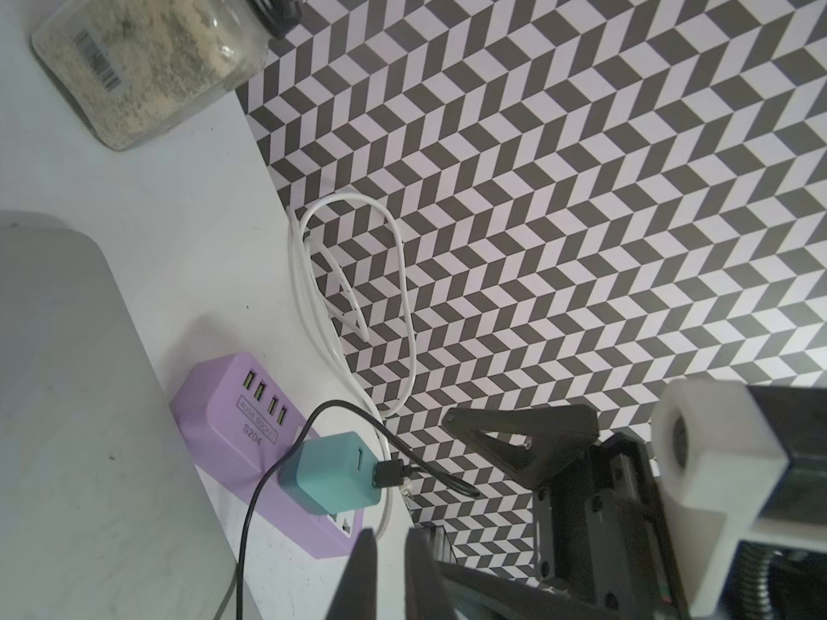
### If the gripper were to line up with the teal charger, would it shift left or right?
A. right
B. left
B. left

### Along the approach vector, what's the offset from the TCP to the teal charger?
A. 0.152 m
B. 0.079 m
B. 0.079 m

